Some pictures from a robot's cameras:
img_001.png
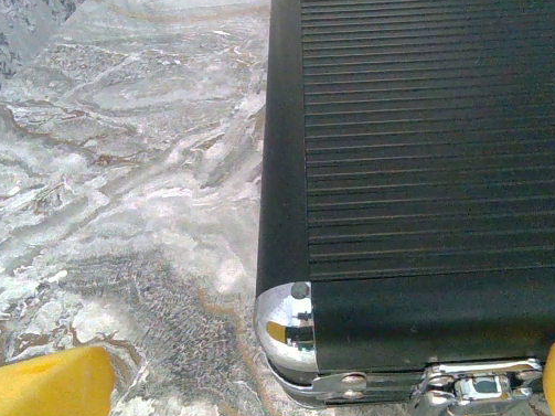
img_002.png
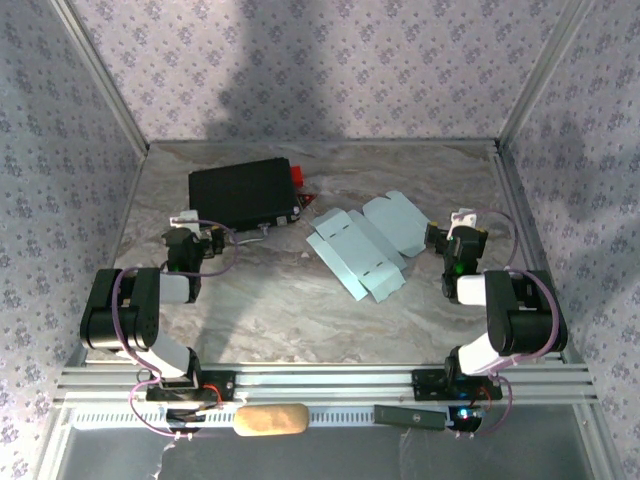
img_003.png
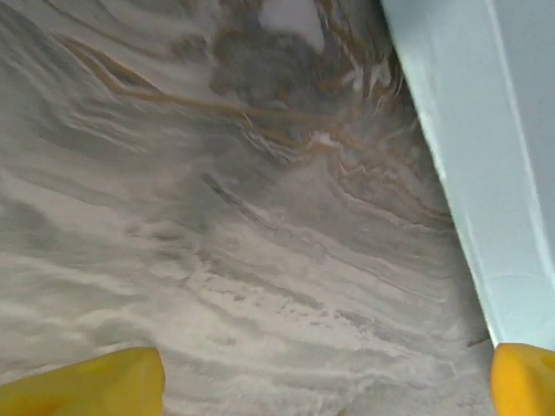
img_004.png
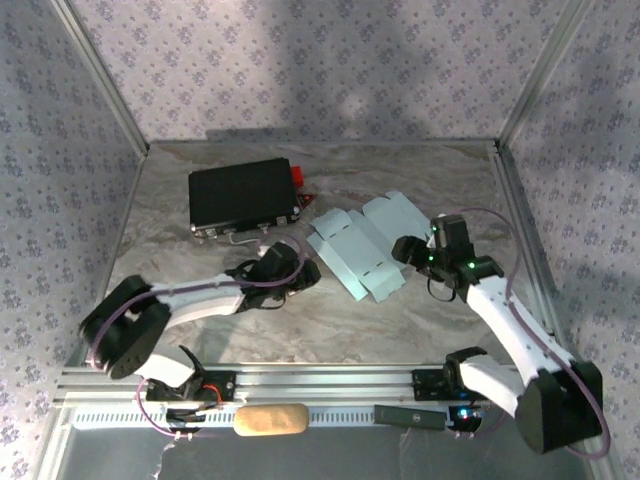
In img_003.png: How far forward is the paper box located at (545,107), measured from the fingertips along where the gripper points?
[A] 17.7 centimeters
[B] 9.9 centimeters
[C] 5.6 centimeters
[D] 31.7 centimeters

[B]

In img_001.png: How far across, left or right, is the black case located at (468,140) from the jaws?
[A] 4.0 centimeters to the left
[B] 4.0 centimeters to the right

[B]

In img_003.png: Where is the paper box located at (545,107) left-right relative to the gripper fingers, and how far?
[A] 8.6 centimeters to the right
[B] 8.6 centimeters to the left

[A]

